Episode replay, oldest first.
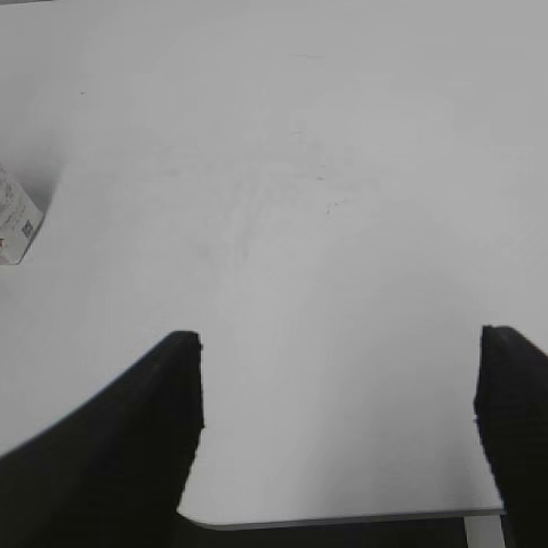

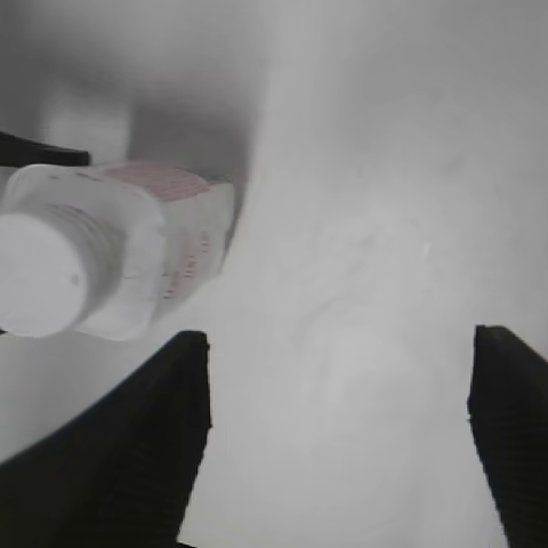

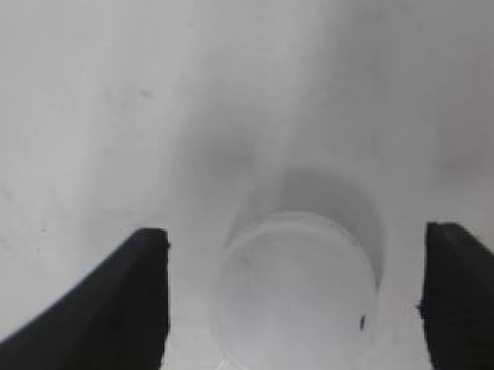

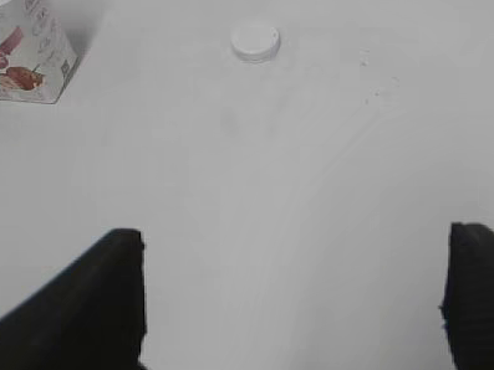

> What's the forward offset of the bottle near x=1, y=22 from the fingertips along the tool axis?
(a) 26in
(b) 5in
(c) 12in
(c)
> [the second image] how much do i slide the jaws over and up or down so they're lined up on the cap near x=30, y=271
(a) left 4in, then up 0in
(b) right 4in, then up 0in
(a)
